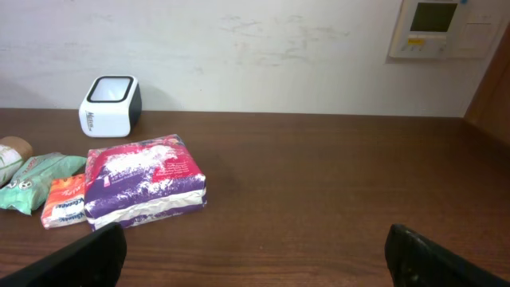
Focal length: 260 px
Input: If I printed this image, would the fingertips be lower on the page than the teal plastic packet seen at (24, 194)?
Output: yes
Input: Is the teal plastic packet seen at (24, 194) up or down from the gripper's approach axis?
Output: down
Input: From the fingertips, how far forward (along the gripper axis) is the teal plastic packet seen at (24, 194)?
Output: approximately 17.5 centimeters
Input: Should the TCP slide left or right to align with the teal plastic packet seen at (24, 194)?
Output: left
